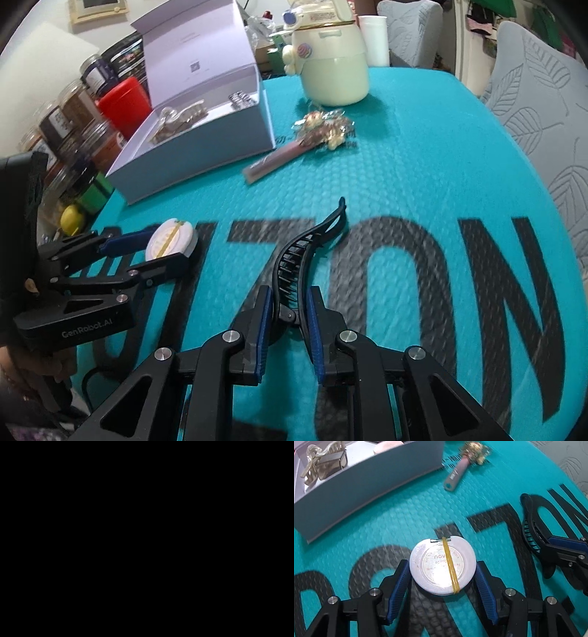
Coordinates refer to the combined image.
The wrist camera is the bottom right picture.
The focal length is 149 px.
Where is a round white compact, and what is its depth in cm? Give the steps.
Position in the image: (443, 565)
Endpoints: (410, 570), (476, 562)
Apparent span = sqrt((476 - 410)^2 + (570 - 562)^2) = 66 px
Actual span: about 5.2 cm
Depth = focal length * actual span / apparent span = 149 * 5.2 / 66 = 11.7 cm
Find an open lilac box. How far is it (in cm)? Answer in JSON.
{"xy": [364, 469], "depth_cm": 13.1}
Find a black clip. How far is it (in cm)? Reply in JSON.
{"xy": [532, 525], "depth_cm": 14.1}
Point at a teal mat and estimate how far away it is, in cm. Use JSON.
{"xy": [490, 496], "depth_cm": 18.7}
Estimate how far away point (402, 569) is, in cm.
10.1
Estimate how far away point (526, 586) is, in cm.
12.3
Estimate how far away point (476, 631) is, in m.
0.10
